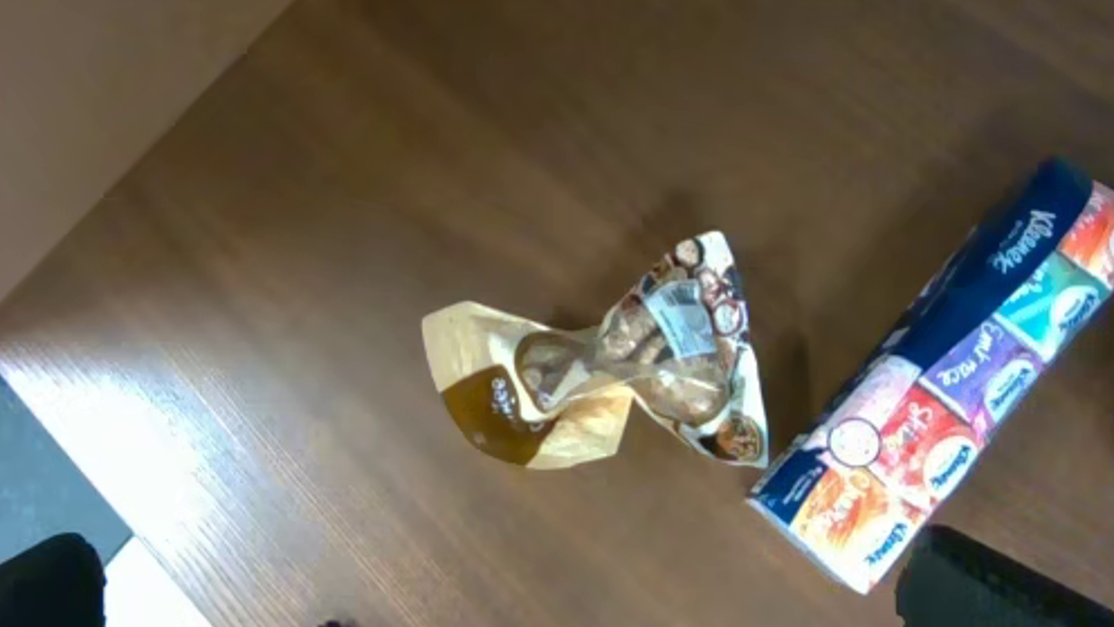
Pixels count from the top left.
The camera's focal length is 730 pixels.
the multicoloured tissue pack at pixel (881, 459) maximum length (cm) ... 26.5
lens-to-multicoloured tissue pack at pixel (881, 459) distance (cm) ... 39.6
